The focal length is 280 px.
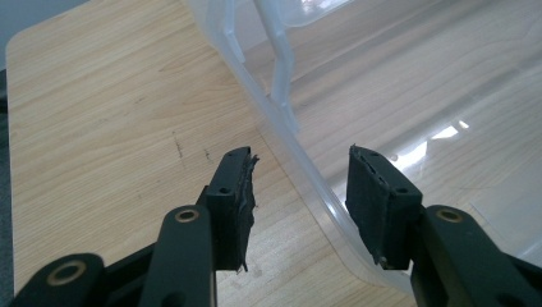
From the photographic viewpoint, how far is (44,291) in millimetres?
50

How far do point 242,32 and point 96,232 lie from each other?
0.23 meters

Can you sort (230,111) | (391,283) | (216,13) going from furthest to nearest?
(230,111) > (391,283) > (216,13)

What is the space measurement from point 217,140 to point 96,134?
4.76 inches

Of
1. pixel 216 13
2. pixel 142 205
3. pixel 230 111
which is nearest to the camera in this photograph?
pixel 216 13

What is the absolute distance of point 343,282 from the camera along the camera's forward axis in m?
0.17

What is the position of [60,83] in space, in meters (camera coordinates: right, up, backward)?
(-0.229, 0.075, -0.298)

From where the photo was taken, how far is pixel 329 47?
266mm

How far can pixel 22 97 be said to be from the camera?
0.30 metres

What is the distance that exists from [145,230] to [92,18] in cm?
29.3

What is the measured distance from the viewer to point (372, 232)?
0.283ft

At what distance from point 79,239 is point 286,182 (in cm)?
16.7

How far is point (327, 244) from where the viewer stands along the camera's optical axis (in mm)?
186

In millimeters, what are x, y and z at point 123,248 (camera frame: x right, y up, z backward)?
(-111, -71, -206)

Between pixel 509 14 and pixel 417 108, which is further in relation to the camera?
pixel 509 14

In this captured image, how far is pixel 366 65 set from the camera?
0.818 ft

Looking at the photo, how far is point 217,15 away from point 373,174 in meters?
0.12

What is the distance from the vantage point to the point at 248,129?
0.24m

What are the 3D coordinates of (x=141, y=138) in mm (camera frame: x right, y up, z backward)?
(-117, 13, -250)

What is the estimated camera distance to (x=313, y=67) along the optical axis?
0.26 metres

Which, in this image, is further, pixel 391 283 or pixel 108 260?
pixel 108 260

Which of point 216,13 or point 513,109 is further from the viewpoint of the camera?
point 513,109

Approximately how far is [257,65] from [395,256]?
0.742 ft
